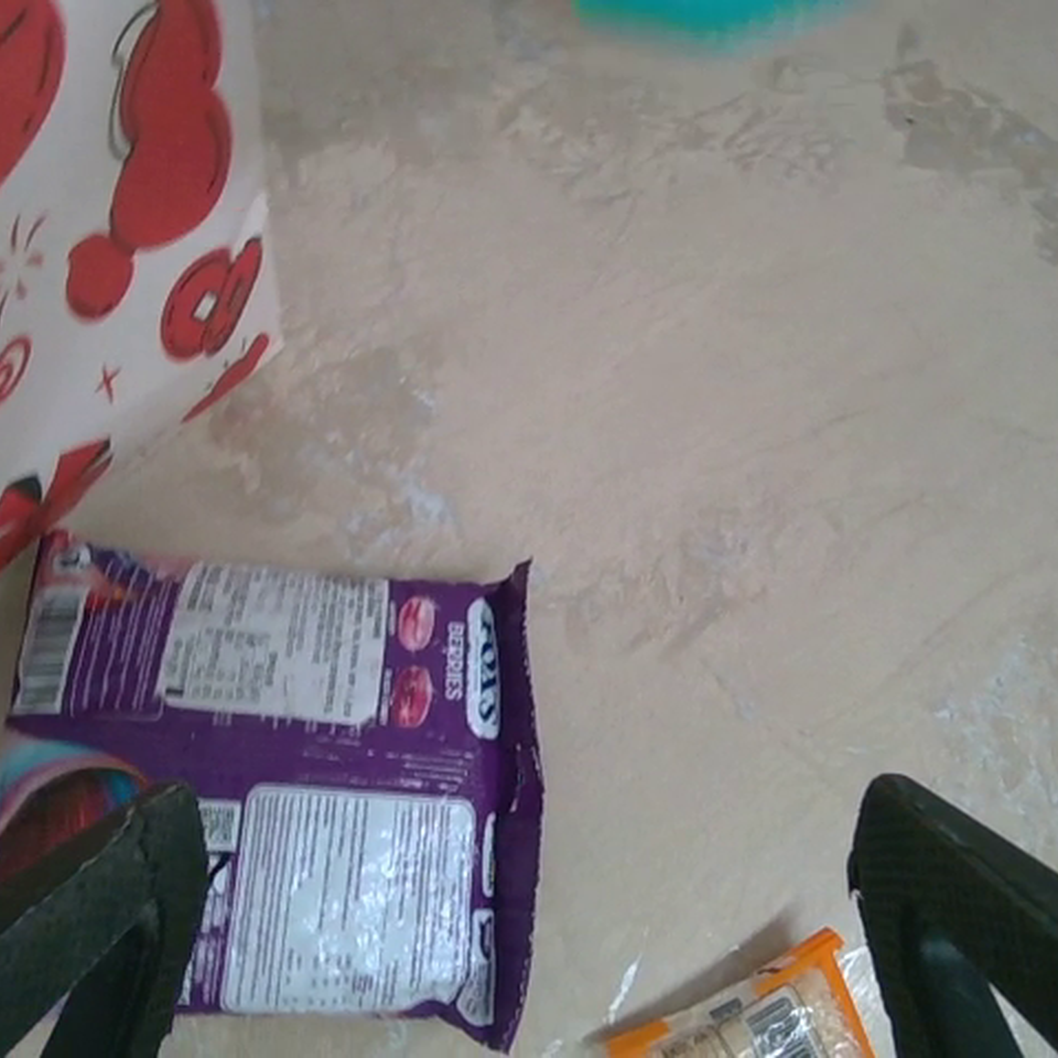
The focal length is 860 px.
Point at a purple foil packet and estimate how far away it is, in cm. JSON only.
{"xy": [347, 721], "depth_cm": 23.9}
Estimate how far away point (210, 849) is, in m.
0.222
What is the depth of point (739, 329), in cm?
37.2
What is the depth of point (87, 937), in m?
0.073
